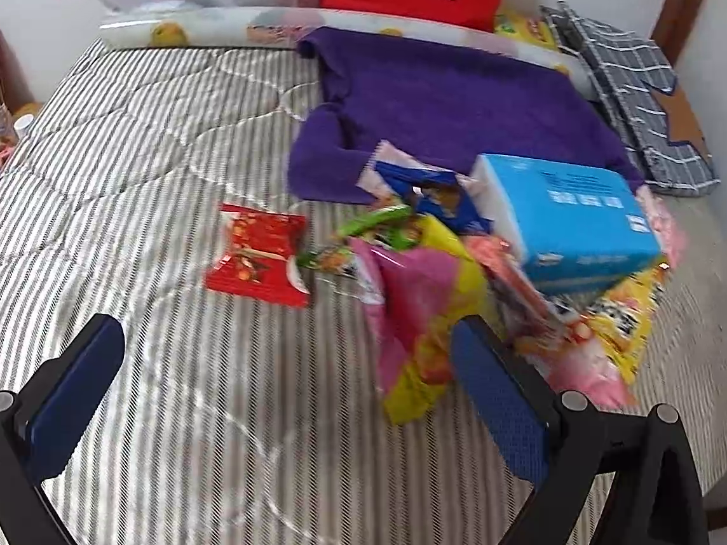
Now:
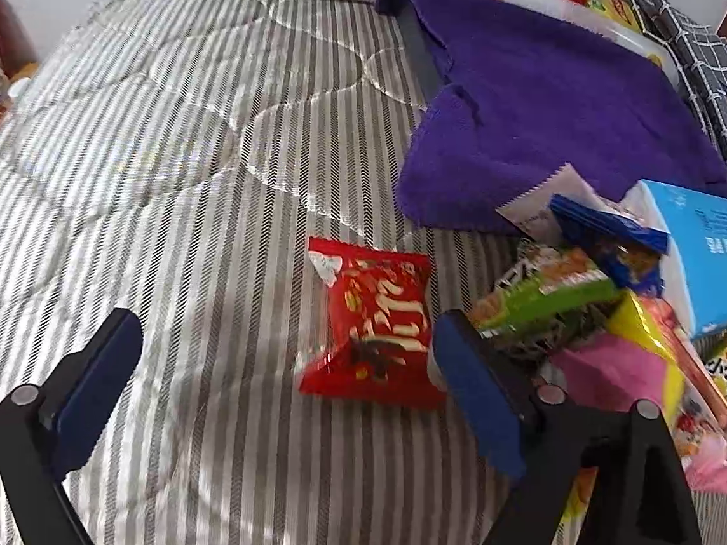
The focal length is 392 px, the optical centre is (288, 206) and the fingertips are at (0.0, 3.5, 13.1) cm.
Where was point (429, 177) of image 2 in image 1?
[306, 165]
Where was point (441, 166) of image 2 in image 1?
[313, 157]
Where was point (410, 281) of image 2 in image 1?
[281, 224]
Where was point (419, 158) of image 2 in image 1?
[298, 154]
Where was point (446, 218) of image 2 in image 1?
[322, 193]
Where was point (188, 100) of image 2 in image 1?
[154, 126]
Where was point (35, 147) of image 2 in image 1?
[46, 158]
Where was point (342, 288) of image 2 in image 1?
[234, 226]
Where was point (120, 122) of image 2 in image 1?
[107, 141]
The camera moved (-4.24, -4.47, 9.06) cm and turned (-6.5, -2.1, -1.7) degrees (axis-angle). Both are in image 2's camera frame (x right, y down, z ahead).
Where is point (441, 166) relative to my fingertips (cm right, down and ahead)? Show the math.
Match in image 1: (313, 157)
Lens distortion: too large to triangulate
Depth ≈ 16.6 cm
Right of the camera ≈ 6.9 cm
Down from the camera ≈ -1.8 cm
From the fingertips = (right, down, depth) - fingertips = (6.9, -1.8, 16.6) - (0.0, 3.5, 13.1) = (6.9, -5.3, 3.5) cm
Between the fingers? no
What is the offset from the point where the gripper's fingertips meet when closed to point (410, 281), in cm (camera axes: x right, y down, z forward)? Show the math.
Match in image 1: (281, 224)
Lens distortion: small
Corrected for the turn = (281, 224) rotated by (6.5, 2.1, 1.7) degrees = (296, 179)
Disparity in x = 296 - 410 = -114 px
Pixels from centre = 296 - 288 = 8 px
Depth = (focal length · move right - pixels from centre · move ahead) / disparity = (392 · (-4.24) - 8 · 9.06) / (-114) = (-1662.08 - 72.48) / (-114) = -1734.56 / (-114) = 15.2 cm
Right of the camera ≈ 4.9 cm
Down from the camera ≈ 3.1 cm
From the fingertips = (right, down, depth) - fingertips = (4.9, 3.1, 15.2) - (0.0, 3.5, 13.1) = (4.9, -0.4, 2.1) cm
Between the fingers? no
